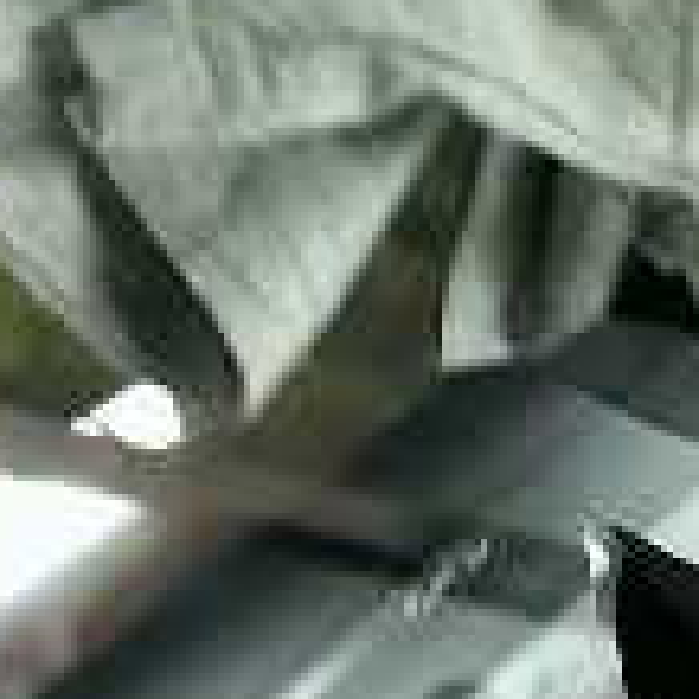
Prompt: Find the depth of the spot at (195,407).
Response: Roughly 11 in

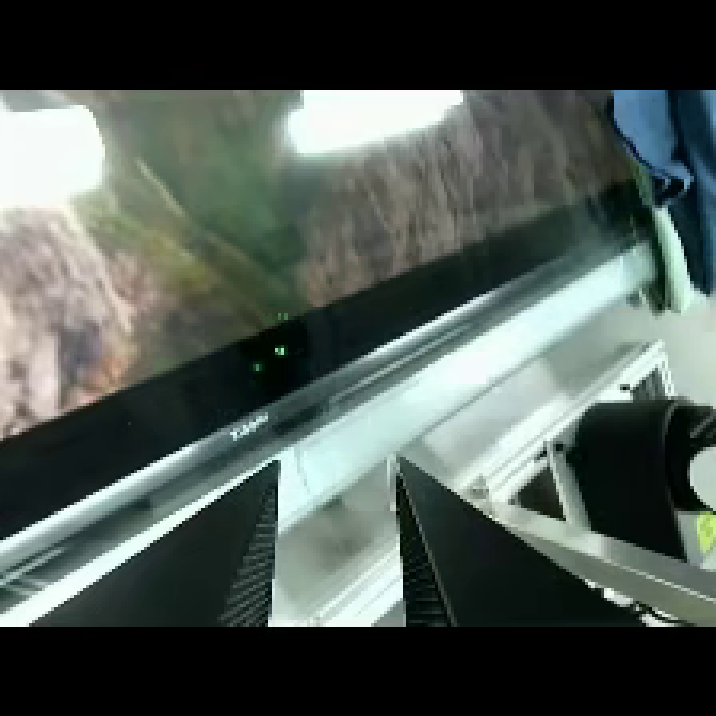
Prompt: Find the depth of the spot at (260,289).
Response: Roughly 18 in

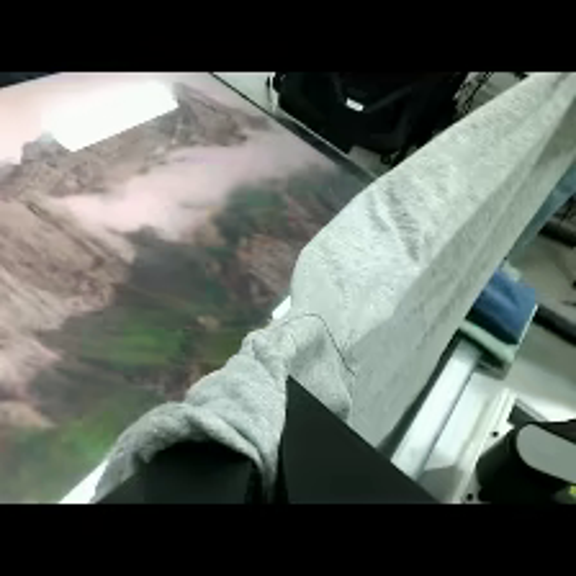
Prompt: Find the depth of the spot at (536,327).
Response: Roughly 45 in

